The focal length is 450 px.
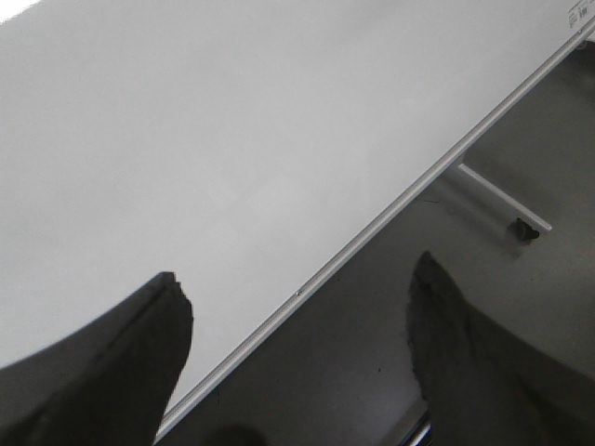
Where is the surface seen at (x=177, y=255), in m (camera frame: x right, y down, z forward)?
(-0.105, 0.046, 0.395)

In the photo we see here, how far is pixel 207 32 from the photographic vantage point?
356 millimetres

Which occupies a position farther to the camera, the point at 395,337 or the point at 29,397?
the point at 395,337

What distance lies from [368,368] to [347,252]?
711 mm

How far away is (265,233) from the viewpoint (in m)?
0.44

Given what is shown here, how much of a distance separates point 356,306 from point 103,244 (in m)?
0.91

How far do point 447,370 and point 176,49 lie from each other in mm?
319

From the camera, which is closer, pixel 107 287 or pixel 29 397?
pixel 29 397

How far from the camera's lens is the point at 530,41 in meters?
0.57

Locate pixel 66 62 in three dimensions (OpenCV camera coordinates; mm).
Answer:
(-156, -94, 310)

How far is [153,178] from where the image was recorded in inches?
14.37

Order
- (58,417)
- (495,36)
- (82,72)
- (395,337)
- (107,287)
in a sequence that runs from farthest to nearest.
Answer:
(395,337) > (495,36) > (107,287) > (82,72) > (58,417)

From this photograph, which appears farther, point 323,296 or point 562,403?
point 323,296

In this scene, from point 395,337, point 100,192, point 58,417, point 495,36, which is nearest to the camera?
point 58,417

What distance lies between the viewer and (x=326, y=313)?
1.18 meters

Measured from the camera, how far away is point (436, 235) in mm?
1266

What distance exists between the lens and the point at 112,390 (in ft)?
0.25

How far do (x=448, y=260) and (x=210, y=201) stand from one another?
3.195 feet

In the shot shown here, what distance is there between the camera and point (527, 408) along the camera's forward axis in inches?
2.65

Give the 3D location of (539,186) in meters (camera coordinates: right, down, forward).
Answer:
(0.688, -0.046, 1.311)

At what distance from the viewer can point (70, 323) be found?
0.36 meters

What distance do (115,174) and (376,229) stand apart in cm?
28.5

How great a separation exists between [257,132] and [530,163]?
118.5 centimetres
